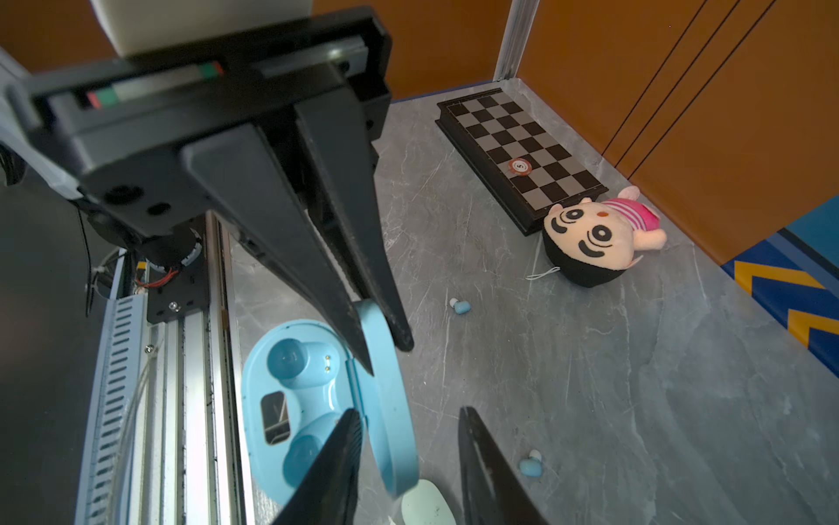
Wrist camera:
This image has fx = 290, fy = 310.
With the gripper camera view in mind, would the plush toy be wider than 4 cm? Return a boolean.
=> True
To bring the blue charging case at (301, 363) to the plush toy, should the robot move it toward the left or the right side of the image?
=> Right.
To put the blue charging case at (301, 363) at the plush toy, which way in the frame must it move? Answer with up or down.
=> Up.
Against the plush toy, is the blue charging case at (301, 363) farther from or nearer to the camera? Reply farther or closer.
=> Closer.
